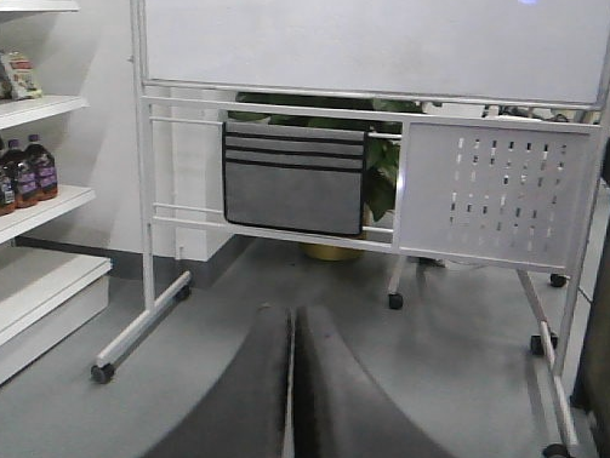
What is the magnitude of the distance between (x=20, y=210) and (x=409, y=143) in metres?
1.136

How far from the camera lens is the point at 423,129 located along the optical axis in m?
1.445

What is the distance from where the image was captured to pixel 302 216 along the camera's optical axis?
1.616m

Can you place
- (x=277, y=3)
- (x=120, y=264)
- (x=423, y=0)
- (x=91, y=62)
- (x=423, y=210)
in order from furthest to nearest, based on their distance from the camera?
(x=120, y=264) → (x=91, y=62) → (x=423, y=210) → (x=277, y=3) → (x=423, y=0)

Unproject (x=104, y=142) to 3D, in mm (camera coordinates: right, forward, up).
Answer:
(-666, 1981, 288)

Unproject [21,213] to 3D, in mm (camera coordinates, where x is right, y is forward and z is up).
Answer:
(-820, 1731, 44)

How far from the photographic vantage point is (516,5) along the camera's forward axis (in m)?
1.281

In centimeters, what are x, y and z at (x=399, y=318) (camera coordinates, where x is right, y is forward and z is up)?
(30.4, 196.6, -28.8)

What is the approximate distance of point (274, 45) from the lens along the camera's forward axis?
4.731 feet

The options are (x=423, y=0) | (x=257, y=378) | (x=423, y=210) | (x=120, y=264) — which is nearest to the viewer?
(x=257, y=378)

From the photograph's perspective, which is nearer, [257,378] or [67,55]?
[257,378]

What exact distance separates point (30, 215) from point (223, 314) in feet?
2.119

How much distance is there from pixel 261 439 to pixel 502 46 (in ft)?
4.531

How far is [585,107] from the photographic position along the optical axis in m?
1.301

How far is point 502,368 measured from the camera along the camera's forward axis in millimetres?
1745

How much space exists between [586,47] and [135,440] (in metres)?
1.319

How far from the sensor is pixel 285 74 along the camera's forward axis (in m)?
1.460

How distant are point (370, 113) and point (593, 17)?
1.689 feet

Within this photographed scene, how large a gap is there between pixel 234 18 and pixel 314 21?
0.668ft

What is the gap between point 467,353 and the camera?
1801 millimetres

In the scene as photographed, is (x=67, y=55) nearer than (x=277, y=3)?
No

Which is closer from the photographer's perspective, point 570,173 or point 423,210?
point 570,173

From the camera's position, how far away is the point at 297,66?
1.444m
